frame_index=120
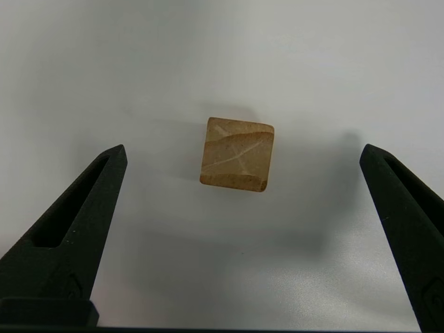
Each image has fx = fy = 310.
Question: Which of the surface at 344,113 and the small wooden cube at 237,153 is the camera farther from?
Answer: The surface at 344,113, it's more distant.

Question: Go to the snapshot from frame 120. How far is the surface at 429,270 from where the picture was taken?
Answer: The surface at 429,270 sits about 0.076 metres away.

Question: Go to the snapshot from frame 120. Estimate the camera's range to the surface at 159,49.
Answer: I'd say 0.146 metres.

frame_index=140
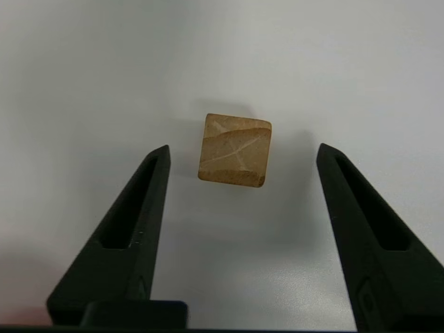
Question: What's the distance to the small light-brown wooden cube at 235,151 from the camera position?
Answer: 0.111 metres from the camera.

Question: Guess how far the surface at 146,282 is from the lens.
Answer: The depth is 0.084 metres.

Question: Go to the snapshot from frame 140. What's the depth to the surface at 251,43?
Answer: 0.145 metres or so.

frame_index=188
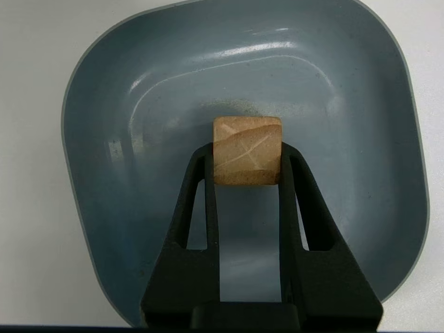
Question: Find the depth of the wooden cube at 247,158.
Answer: It's roughly 0.110 metres from the lens.

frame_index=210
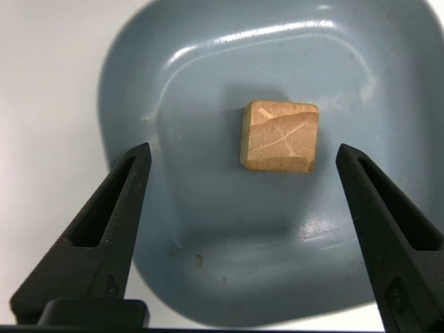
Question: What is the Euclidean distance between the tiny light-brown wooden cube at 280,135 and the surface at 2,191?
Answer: Roughly 0.131 metres.

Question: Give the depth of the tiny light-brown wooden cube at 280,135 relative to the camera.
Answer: The tiny light-brown wooden cube at 280,135 sits about 0.117 metres away.

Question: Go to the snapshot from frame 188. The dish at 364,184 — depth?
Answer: The camera is 0.137 metres from the dish at 364,184.

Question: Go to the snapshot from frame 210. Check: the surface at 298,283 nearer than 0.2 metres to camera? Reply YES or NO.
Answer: YES

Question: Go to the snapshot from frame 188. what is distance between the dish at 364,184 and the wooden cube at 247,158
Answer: My estimate is 0.062 metres.

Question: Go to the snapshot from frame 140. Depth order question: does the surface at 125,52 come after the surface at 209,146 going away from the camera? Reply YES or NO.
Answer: YES

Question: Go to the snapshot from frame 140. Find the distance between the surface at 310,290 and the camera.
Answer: I'd estimate 0.142 metres.

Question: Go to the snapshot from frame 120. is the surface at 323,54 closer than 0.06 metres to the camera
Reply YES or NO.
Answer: NO

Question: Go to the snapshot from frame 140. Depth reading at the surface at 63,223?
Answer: About 0.146 metres.

